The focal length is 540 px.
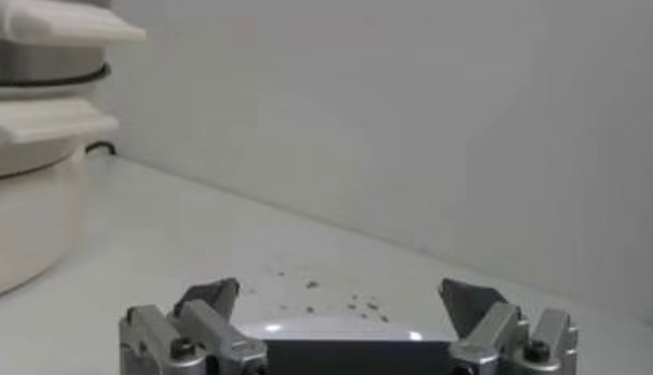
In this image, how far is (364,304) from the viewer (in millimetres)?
470

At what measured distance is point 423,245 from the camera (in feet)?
1.997

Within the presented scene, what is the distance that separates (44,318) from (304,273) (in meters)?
0.220

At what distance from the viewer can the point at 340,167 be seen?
610 mm

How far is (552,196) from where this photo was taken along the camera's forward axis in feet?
1.838

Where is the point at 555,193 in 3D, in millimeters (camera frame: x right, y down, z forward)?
(238, 6, 559)

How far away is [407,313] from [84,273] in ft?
0.879

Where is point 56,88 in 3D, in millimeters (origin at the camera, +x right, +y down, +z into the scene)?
(-167, -61, 323)

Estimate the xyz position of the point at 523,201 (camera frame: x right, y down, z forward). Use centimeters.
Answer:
(20.7, 1.4, 56.9)

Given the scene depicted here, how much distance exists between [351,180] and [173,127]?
9.05 inches

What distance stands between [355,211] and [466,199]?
0.408 ft

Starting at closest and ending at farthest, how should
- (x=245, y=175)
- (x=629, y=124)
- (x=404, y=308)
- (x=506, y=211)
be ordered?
(x=404, y=308), (x=629, y=124), (x=506, y=211), (x=245, y=175)

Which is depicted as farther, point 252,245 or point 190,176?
point 190,176

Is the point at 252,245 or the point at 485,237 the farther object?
the point at 485,237

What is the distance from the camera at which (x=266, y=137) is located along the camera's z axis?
623 mm

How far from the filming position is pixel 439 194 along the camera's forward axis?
0.589 metres

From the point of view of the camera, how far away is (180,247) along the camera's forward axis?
0.492 metres

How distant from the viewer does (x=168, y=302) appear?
1.323 feet

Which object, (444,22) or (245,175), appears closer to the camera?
(444,22)

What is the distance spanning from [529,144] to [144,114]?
451 millimetres

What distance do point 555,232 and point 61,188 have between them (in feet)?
1.556

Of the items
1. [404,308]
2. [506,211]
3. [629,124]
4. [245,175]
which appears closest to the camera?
[404,308]

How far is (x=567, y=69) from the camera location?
1.721 ft
